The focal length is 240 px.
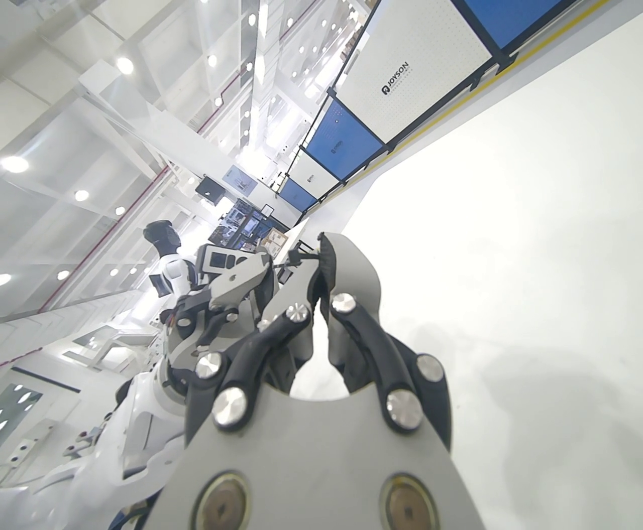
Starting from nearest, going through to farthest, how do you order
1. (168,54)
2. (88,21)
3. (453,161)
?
1. (453,161)
2. (88,21)
3. (168,54)

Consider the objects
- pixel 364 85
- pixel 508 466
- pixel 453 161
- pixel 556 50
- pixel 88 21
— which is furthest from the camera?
pixel 88 21

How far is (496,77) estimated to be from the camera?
5.750ft

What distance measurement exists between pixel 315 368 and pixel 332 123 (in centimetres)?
328.8

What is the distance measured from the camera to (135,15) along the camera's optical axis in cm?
410.8

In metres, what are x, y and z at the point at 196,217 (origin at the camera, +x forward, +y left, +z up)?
(6.771, 3.923, 1.065)

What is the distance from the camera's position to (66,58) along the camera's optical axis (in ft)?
12.795

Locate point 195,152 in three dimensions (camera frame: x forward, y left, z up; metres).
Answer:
(4.794, 2.792, 2.133)

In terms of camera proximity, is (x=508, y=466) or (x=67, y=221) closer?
(x=508, y=466)

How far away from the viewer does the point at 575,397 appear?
0.125 metres

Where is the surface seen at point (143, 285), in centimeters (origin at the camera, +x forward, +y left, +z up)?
(680.1, 559.3, -102.5)

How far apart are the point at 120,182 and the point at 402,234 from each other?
789.1 centimetres

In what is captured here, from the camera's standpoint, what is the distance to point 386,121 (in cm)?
263.9

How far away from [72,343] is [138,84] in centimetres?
692.7

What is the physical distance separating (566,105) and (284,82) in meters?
8.161

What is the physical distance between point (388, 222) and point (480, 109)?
1868 mm

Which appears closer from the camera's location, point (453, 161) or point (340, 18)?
point (453, 161)

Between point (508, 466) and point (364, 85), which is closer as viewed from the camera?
point (508, 466)

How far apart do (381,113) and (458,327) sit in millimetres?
2933

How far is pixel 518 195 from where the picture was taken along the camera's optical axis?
0.237 m

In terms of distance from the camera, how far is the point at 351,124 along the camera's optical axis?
9.490ft

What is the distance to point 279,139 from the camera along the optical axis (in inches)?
271.09

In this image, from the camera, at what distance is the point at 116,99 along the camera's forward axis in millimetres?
4126
